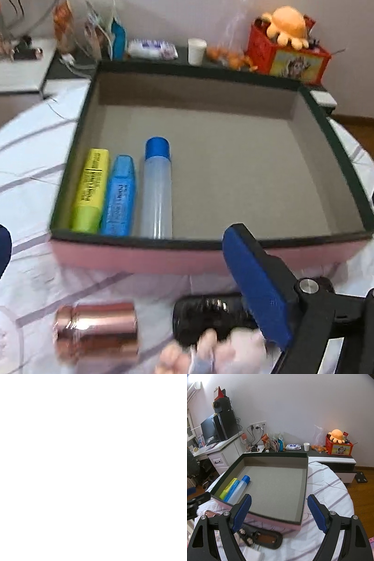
what is distance of the copper cylinder at 97,328 to the camera
Measure in inches. ~6.2 inches
how far apart the blue cap at 158,148 and the yellow highlighter at 90,190
Measure in inches. ~3.1 inches
How far back from the lens is the yellow highlighter at 90,190 (inches)? ~9.7 inches
Could you estimate how far the blue highlighter at 119,197 is from the camera (inches)? ~9.7 inches
